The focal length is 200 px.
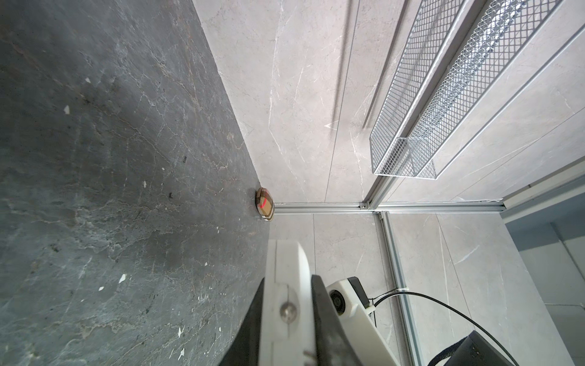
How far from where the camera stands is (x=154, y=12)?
0.192 meters

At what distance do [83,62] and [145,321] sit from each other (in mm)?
191

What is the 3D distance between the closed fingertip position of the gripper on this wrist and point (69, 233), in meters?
0.135

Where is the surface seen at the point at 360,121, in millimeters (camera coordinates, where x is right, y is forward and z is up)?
(159, 480, 114)

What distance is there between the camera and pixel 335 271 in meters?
0.772

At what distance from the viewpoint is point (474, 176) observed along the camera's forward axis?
0.670 meters

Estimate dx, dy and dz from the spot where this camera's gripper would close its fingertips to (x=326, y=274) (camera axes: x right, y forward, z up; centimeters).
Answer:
(13.1, 67.4, -30.3)

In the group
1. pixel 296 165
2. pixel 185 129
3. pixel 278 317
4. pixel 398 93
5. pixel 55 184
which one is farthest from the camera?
pixel 296 165

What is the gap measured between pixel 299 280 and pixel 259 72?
37.5 cm

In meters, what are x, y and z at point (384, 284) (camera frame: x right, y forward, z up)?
(0.334, 0.744, -0.375)

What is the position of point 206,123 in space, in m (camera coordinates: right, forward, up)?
(-0.124, 0.294, 0.067)

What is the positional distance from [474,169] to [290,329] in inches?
31.93

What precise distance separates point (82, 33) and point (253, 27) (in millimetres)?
237

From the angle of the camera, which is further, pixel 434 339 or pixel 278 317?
pixel 434 339

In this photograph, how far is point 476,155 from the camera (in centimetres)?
57.6

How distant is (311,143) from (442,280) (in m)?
0.680

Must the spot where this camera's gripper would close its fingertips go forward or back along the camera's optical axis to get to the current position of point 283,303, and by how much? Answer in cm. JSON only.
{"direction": "back", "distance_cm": 2.8}

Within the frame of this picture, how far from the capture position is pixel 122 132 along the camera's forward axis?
158mm

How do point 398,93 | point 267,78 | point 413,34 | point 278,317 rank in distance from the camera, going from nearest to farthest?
point 278,317 → point 413,34 → point 398,93 → point 267,78

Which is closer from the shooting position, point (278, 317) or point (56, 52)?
point (278, 317)

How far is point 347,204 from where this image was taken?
0.865m

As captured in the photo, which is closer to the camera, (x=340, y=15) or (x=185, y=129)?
(x=185, y=129)

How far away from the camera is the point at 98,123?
13.9 cm

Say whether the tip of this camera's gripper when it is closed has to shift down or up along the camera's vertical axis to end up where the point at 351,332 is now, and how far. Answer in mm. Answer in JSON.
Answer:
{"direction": "down", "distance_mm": 94}

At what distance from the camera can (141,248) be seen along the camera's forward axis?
174 millimetres

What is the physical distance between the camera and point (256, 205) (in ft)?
1.920

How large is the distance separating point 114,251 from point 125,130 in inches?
3.37
